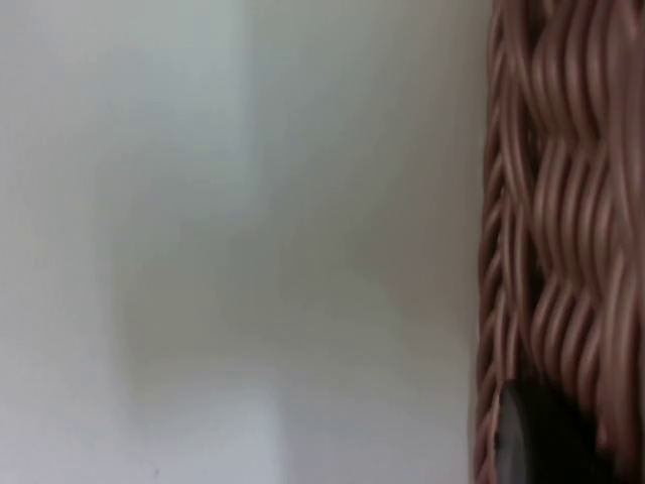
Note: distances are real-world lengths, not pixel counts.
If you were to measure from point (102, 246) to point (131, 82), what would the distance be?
1.16 inches

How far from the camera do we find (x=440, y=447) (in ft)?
0.491

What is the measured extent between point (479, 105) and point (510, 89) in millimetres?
21

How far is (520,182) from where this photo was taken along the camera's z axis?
0.114 metres

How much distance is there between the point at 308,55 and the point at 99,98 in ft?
0.130

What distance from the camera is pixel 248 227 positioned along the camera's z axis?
12.1 centimetres

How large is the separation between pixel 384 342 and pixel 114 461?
6.0 cm

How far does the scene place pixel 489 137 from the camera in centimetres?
12.7

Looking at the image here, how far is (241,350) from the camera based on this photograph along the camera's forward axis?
0.411 ft

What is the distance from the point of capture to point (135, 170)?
0.111 metres

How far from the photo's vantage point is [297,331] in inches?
5.10

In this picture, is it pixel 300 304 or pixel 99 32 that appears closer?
pixel 99 32

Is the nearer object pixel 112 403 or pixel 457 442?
pixel 112 403

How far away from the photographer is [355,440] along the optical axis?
0.458ft

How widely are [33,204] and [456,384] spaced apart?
99mm

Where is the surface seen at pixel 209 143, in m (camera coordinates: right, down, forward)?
(-0.022, -0.020, 0.116)

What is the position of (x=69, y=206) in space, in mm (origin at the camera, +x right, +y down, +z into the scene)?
(-45, -8, 108)

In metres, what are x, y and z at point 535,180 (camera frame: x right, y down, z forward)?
(0.037, -0.013, 0.111)

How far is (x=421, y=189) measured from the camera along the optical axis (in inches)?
5.31

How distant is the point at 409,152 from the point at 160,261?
56mm
